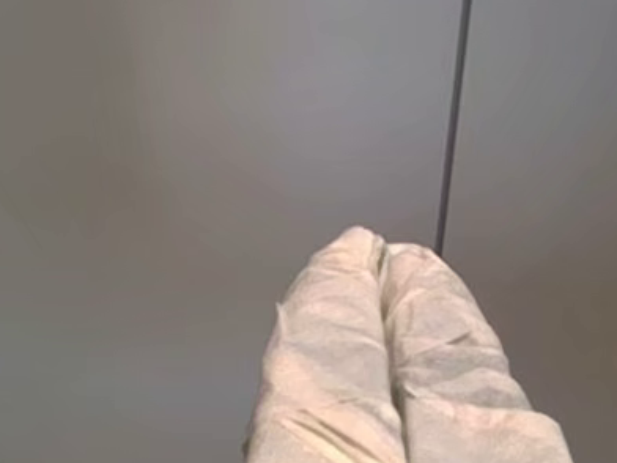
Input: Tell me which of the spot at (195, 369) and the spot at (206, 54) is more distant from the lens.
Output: spot at (195, 369)
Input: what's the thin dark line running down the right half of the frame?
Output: a seam or gap between grey panels
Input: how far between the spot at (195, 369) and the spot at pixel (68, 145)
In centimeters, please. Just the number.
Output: 20.1
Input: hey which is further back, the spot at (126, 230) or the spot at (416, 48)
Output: spot at (126, 230)
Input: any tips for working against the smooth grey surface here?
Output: Approach slowly and press lightly so you don't scratch or dent it.
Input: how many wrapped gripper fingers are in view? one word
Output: Two
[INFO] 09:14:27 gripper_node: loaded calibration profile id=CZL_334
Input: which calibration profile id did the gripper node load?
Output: CZL_334
